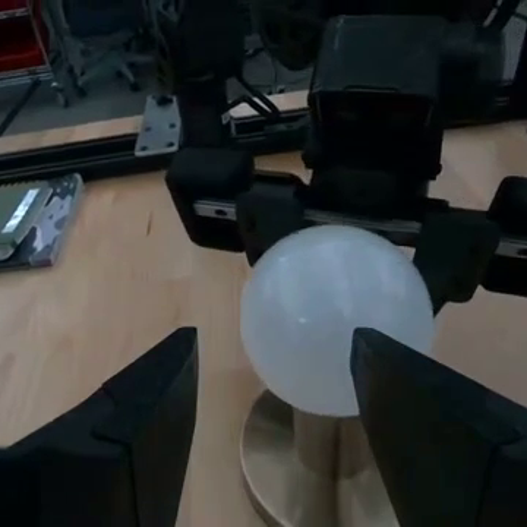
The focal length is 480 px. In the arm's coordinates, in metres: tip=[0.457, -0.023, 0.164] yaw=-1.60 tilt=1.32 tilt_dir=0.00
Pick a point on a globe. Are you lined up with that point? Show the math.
Globe: pixel (334, 322)
Going straight down, the gripper lands: below the image
Offset right in the image ~ 0.018 m
Offset up in the image ~ 0.026 m
Image right, in the arm's axes = (cos(yaw), sin(yaw)) = (cos(-1.60), sin(-1.60)) = (-0.029, -1.000)
Image up, in the arm's axes = (-sin(yaw), cos(yaw)) = (1.000, -0.029)
Move = offset right * image right + offset up * image up = 0.018 * (-0.029, -1.000) + 0.026 * (1.000, -0.029) = (0.025, -0.019) m
New position = tip + move = (0.457, -0.023) + (0.025, -0.019) = (0.482, -0.042) m
Length of the move = sqrt(0.025**2 + (-0.019)**2) = 0.031 m
Lined up (within 0.02 m)? 0.031 >= 0.02, so no
